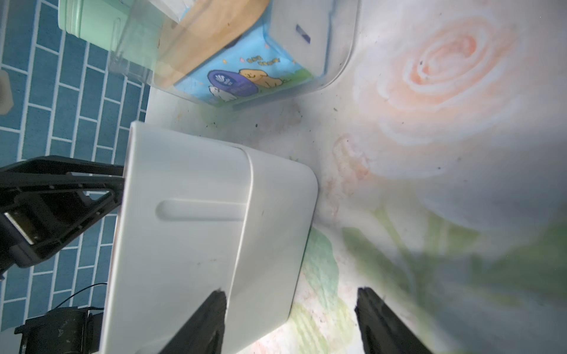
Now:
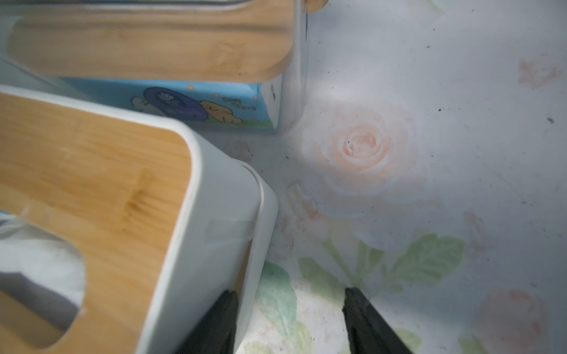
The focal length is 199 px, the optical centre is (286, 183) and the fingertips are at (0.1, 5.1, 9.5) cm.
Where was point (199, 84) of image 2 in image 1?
[223, 53]
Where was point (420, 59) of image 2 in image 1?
out of view
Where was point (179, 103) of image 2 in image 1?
[231, 81]
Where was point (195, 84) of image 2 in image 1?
[224, 56]
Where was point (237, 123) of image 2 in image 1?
[280, 84]
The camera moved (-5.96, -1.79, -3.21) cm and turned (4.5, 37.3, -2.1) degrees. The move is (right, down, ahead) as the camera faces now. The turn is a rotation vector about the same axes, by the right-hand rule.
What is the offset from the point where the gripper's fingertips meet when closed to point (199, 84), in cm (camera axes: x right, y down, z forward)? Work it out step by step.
Same point in image 1: (223, 53)
Lens distortion: small
With the camera's turn undone = (223, 53) rotated by (-4.5, -37.3, 2.1) degrees = (28, -1)
Disparity in x = 28 - 199 = -171 px
Pixels from centre = 28 - 286 = -258 px
Depth = (focal length * move right - pixels from centre * move ahead) / disparity = (199 * (-5.96) - (-258) * (-3.21)) / (-171) = (-1186.04 - 828.18) / (-171) = -2014.22 / (-171) = 11.8 cm
Right of the camera ≈ -5.2 cm
Down from the camera ≈ -5.5 cm
Offset = (right, down, depth) - fingertips = (-5.2, -5.5, 11.8) - (0.1, 5.1, 9.5) = (-5.3, -10.6, 2.3) cm
If I closed now, would that point be between the fingertips? no
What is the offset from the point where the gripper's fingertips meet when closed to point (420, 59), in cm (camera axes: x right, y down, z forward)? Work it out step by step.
Same point in image 1: out of view, so can't triangulate
Estimated depth ≈ 17.7 cm
Right of the camera ≈ 11.9 cm
Down from the camera ≈ -10.3 cm
Offset = (right, down, depth) - fingertips = (11.9, -10.3, 17.7) - (0.1, 5.1, 9.5) = (11.8, -15.4, 8.2) cm
If I closed now, would that point be between the fingertips? no
